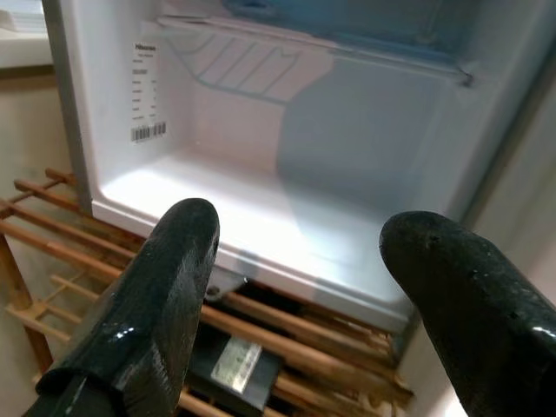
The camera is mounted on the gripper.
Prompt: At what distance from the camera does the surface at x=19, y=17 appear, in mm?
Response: Approx. 498 millimetres.

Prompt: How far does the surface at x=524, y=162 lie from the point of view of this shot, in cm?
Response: Approx. 18.6 centimetres.

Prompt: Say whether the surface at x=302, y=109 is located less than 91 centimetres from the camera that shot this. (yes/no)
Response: Yes.

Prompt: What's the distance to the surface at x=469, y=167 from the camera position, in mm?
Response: Approx. 245 millimetres.

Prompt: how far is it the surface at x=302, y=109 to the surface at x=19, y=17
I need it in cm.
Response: Approx. 42.6 centimetres.

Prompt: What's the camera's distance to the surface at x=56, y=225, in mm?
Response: Approx. 396 millimetres.

